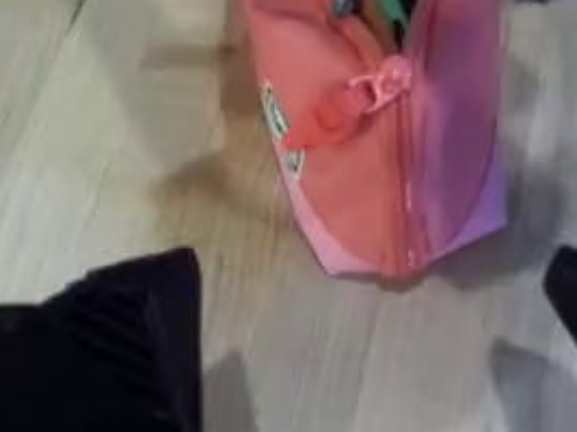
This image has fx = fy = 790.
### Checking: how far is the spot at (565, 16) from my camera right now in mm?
Maybe 375 mm.

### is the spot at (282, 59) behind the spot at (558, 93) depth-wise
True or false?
false

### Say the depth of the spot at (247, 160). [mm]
Roughly 355 mm.

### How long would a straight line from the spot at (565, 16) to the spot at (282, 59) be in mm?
Around 150 mm, point to point.

